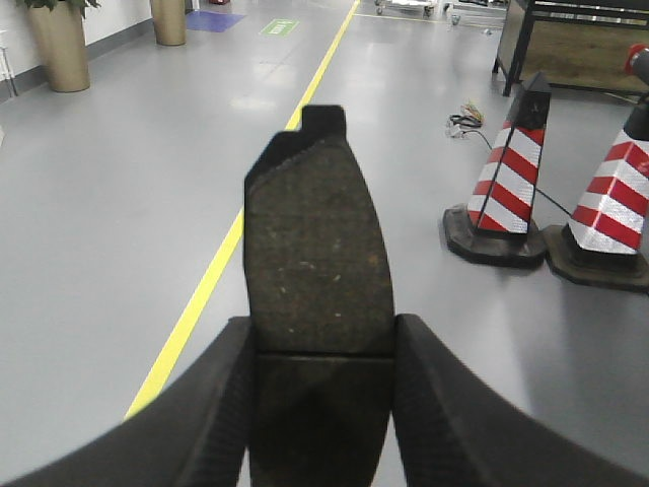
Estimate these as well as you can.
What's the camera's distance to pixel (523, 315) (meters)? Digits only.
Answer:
1.66
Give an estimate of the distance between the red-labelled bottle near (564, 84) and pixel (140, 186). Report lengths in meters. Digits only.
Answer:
No red-labelled bottle in view
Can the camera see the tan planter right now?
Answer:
Yes
